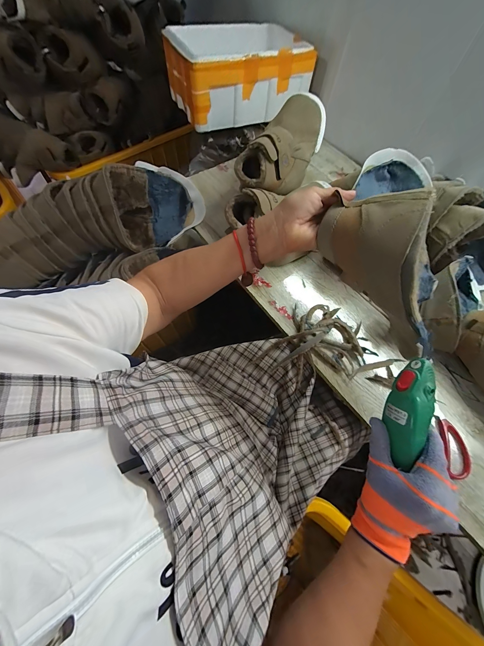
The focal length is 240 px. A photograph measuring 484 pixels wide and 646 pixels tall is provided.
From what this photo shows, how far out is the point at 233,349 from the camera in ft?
1.651

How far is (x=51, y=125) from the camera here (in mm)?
931

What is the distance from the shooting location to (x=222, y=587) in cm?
19.3

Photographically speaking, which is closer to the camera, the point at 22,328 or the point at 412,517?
the point at 22,328

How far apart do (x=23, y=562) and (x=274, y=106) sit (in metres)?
1.109

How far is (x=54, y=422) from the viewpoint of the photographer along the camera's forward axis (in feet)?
0.510

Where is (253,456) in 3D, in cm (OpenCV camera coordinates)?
(1.6, 18.4, 32.8)

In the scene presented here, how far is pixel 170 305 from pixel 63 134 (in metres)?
1.120

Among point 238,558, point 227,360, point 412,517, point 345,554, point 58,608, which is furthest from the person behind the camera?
point 227,360

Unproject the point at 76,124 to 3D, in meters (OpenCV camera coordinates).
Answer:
(-0.640, -0.765, 0.935)

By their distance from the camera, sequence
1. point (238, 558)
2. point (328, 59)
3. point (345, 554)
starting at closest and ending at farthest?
point (238, 558), point (345, 554), point (328, 59)

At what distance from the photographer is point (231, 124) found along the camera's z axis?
0.811m

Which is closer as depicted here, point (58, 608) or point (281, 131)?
point (58, 608)

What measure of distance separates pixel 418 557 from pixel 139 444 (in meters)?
1.137

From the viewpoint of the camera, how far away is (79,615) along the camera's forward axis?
119 mm

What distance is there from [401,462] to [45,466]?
13.04 inches

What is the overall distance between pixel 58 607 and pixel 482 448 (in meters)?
0.643

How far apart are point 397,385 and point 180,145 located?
1394 mm

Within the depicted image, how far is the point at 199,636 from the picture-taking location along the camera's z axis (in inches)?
6.42

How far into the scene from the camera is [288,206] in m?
0.292

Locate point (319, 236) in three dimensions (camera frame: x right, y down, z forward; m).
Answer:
(0.098, -0.109, 0.300)

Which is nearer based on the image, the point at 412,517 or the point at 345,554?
the point at 412,517

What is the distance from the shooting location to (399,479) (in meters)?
0.260
